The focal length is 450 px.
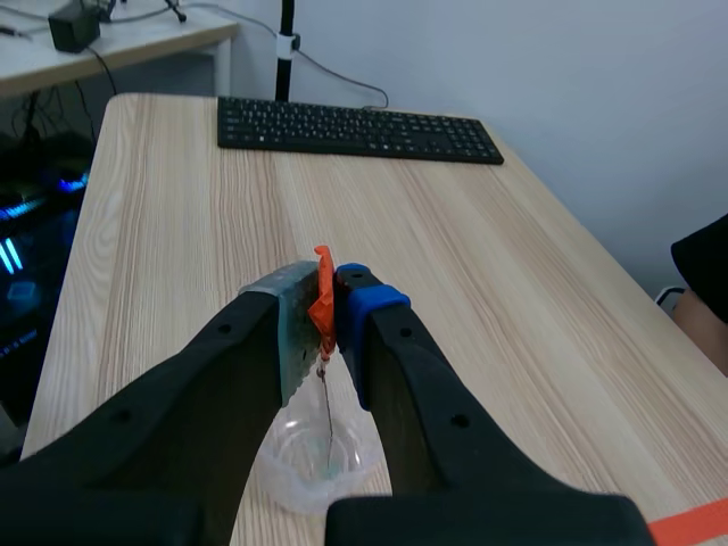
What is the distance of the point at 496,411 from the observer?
0.365 metres

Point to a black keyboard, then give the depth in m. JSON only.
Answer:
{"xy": [353, 127], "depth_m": 0.648}

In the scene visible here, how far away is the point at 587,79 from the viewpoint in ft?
2.286

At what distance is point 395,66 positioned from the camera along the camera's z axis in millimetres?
819

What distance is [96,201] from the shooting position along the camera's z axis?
1.464 ft

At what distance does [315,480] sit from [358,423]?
5.3 cm

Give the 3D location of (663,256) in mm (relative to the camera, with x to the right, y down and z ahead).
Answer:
(536, -26, 807)

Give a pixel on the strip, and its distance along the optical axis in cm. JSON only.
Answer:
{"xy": [329, 415], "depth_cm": 33.4}

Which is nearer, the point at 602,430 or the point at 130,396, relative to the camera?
the point at 130,396

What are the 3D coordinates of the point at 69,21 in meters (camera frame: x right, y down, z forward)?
(-0.432, -0.358, 0.630)

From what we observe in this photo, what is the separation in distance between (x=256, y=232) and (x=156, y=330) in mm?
149

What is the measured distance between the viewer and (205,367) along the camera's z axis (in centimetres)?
7.6

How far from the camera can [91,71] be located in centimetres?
67.5

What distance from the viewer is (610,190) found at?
0.778m

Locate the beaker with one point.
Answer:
[298,465]

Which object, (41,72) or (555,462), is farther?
(41,72)

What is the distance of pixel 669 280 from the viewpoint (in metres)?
0.822

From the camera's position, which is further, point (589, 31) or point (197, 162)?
point (589, 31)

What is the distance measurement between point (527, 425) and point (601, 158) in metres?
0.572

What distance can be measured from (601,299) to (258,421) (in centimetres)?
49.1
